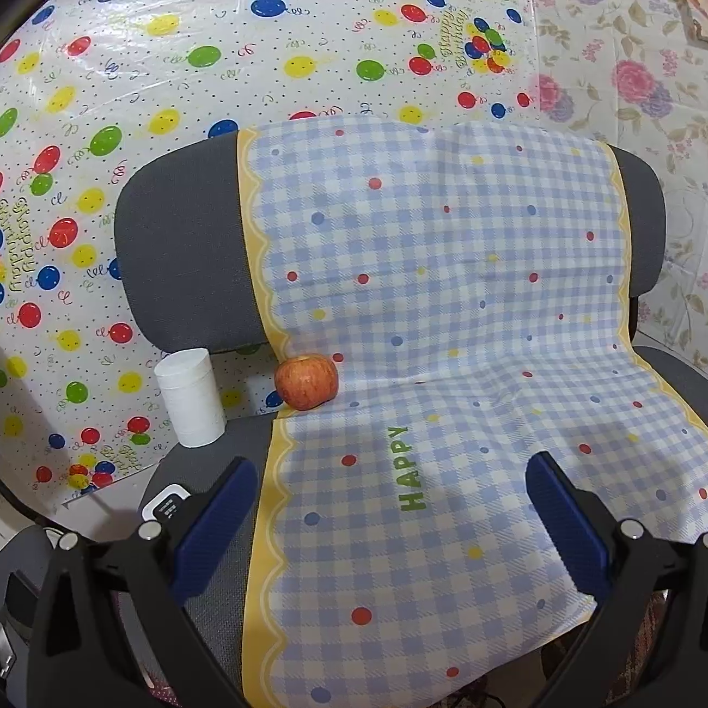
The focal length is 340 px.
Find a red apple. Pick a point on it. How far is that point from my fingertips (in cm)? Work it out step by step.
Where the fingertips would meet: pixel (390, 455), depth ≈ 13.1 cm
Red apple: pixel (306, 381), depth ≈ 39.7 cm
Forward = object depth - fingertip depth = 39.7 - 13.1 = 26.6 cm
Right of the fingertips ≈ -10.2 cm
Down from the fingertips ≈ -1.9 cm
Total distance = √(forward² + right² + down²) = √(26.6² + (-10.2)² + (-1.9)²) = 28.6 cm
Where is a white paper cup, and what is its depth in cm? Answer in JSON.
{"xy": [191, 397], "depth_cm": 33.5}
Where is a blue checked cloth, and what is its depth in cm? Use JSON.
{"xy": [446, 337], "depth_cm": 46.0}
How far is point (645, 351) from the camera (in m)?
0.48
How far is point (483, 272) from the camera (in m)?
0.43
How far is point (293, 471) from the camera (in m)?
0.34
